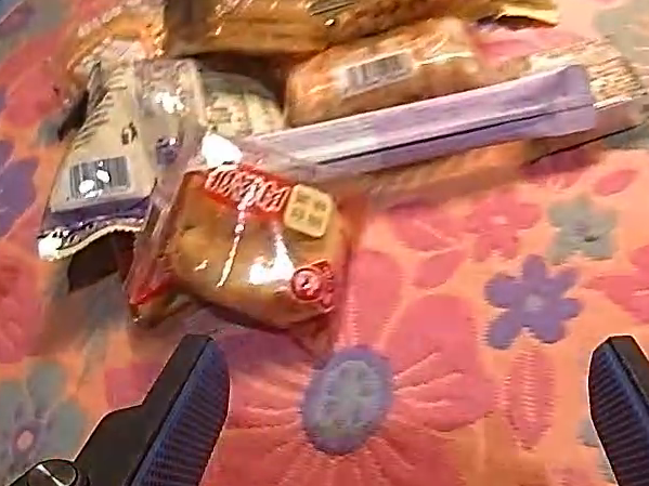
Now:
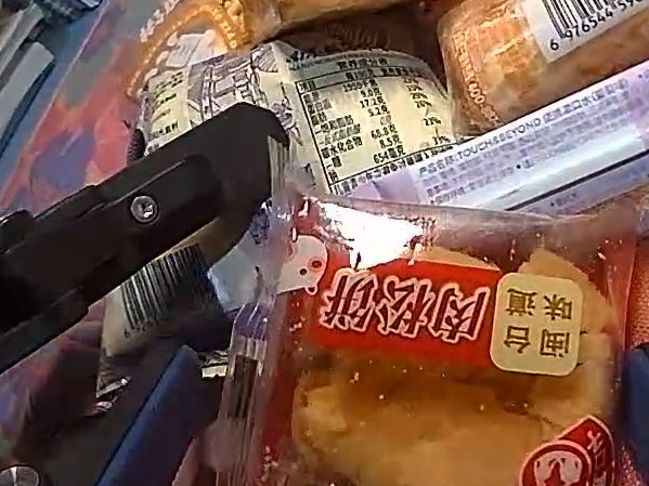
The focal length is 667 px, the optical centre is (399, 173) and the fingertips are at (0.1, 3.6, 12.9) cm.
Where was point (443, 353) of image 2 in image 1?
[261, 213]
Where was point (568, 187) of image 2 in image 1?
[334, 160]
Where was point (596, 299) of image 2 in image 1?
[339, 214]
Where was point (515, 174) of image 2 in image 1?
[307, 149]
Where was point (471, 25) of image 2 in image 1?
[305, 74]
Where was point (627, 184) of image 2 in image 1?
[365, 166]
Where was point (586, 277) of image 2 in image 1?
[336, 204]
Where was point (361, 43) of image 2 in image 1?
[238, 72]
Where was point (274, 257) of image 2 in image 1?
[180, 161]
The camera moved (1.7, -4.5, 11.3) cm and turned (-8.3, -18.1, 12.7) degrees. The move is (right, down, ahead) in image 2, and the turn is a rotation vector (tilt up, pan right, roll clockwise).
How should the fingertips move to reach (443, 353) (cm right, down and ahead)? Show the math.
Match in image 1: (261, 213)
Lens distortion: small
Corrected for the turn = (261, 213) rotated by (8.3, 18.1, -12.7) degrees = (474, 122)
Parallax in y = 122 − 353 = -231 px
Pixels from centre = 122 − 173 = -51 px
Depth = (focal length × move down − pixels from centre × move ahead) / parallax = (667 × (-4.5) − (-51) × 11.3) / (-231) = (-3001.5 − (-576.3)) / (-231) = -2425.2 / (-231) = 10.5 cm
Right of the camera = (x − centre x) × depth / focal length = (443 − 399) × 10.5 / 667 = 0.7 cm
Down from the camera = (y − centre y) × depth / focal length = (353 − 173) × 10.5 / 667 = 2.8 cm
From the fingertips = (right, down, depth) − fingertips = (0.7, 2.8, 10.5) − (0.1, 3.6, 12.9) = (0.6, -0.8, -2.4) cm
Between the fingers? maybe
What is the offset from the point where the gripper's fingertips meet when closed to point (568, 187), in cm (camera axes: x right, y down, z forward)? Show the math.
Match in image 1: (334, 160)
Lens distortion: small
Corrected for the turn = (334, 160) rotated by (8.3, 18.1, -12.7) degrees = (534, 52)
Parallax in y = 52 − 187 = -135 px
Pixels from centre = 52 − 173 = -121 px
Depth = (focal length × move down − pixels from centre × move ahead) / parallax = (667 × (-4.5) − (-121) × 11.3) / (-135) = (-3001.5 − (-1367.3)) / (-135) = -1634.2 / (-135) = 12.1 cm
Right of the camera = (x − centre x) × depth / focal length = (568 − 399) × 12.1 / 667 = 3.1 cm
Down from the camera = (y − centre y) × depth / focal length = (187 − 173) × 12.1 / 667 = 0.3 cm
From the fingertips = (right, down, depth) − fingertips = (3.1, 0.3, 12.1) − (0.1, 3.6, 12.9) = (3.0, -3.3, -0.8) cm
Between the fingers? no
